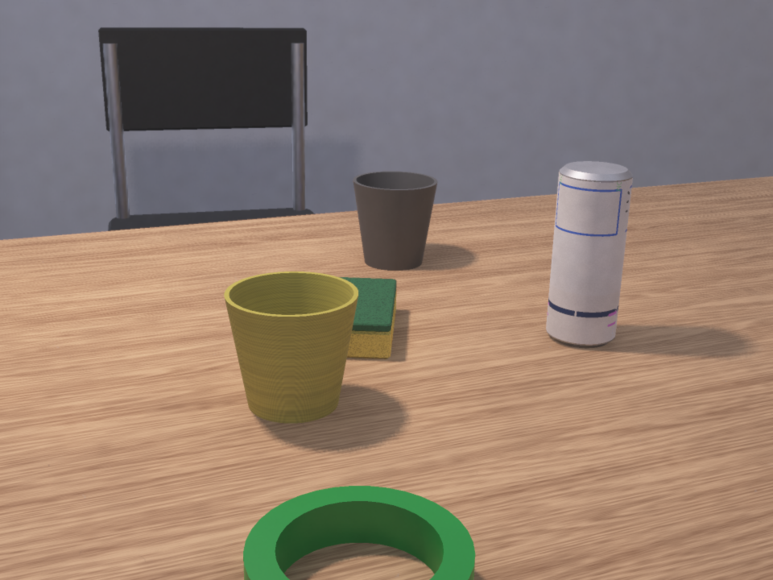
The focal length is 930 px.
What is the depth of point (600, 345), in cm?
70.1
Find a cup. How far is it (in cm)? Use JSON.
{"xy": [291, 346], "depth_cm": 55.3}
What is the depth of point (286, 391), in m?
0.568
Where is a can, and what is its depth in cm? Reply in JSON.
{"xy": [588, 253], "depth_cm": 67.4}
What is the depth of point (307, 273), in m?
0.618
